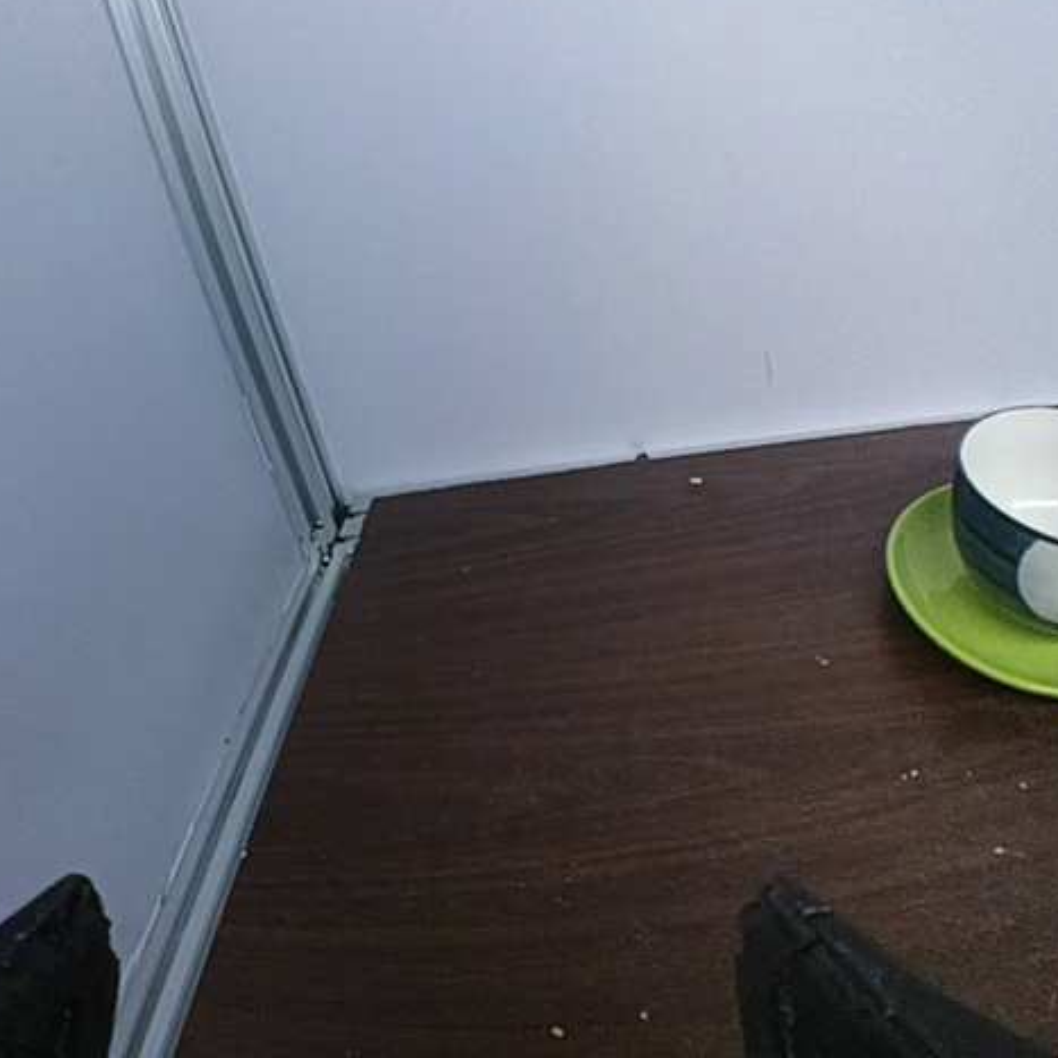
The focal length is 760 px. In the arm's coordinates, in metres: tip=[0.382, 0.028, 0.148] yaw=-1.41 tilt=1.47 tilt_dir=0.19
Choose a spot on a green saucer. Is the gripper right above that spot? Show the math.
Green saucer: pixel (1036, 660)
Spot straight below the gripper: below the image
Offset right in the image ≈ 0.222 m
Offset up in the image ≈ 0.127 m
Image right, in the arm's axes = (cos(yaw), sin(yaw)) = (cos(-1.41), sin(-1.41)) = (0.160, -0.987)
Image up, in the arm's axes = (-sin(yaw), cos(yaw)) = (0.987, 0.160)
Move = offset right * image right + offset up * image up = 0.222 * (0.160, -0.987) + 0.127 * (0.987, 0.160) = (0.161, -0.199) m
Target = tip + move = (0.382, 0.028) + (0.161, -0.199) = (0.543, -0.171) m
Distance to move = sqrt(0.161^2 + (-0.199)^2) = 0.256 m
Lined up (within 0.02 m)? 0.256 >= 0.02, so no
